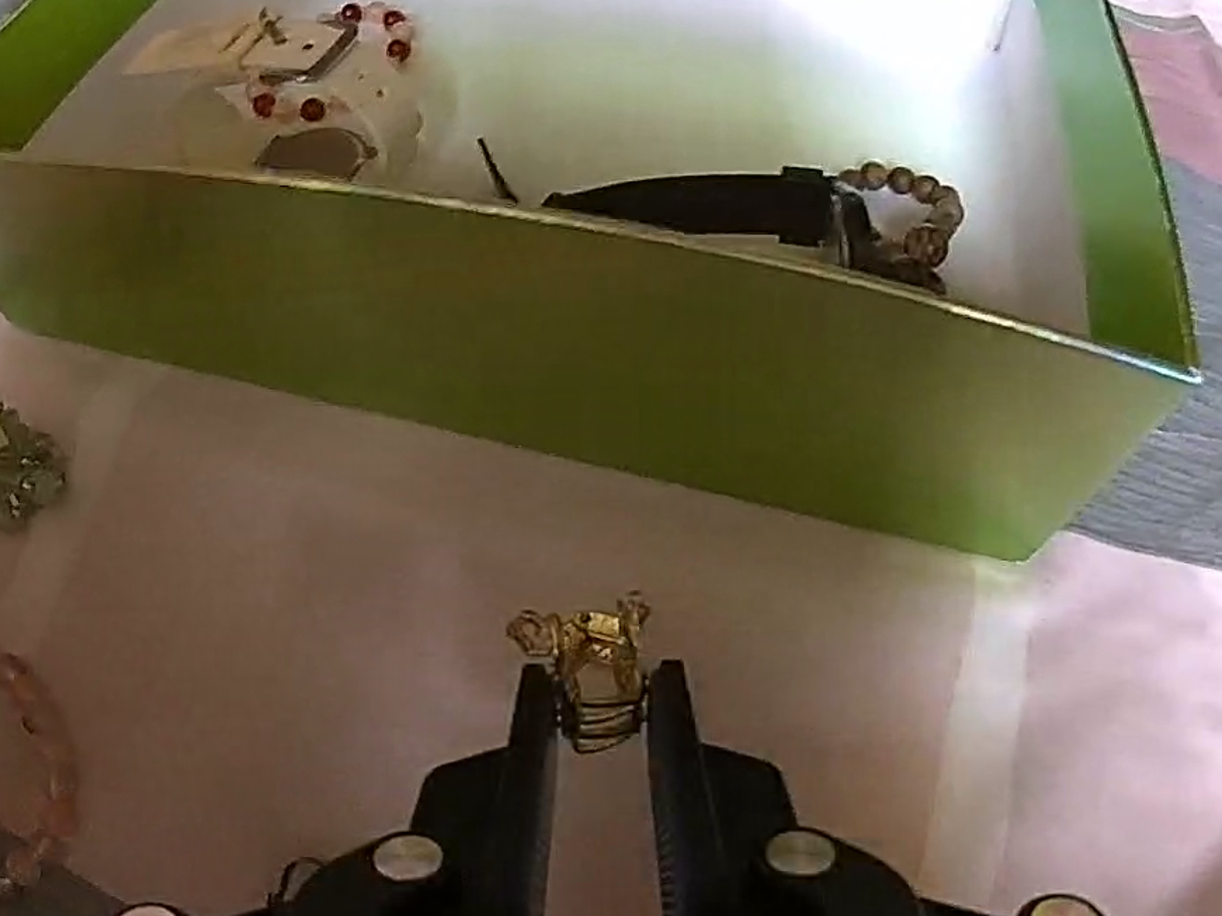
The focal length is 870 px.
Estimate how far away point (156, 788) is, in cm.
14.8
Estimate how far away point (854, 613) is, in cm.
16.6
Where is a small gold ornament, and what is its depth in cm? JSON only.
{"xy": [590, 645], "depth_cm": 12.1}
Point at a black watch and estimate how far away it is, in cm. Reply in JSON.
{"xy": [700, 197], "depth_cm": 19.7}
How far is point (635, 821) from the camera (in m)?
0.148
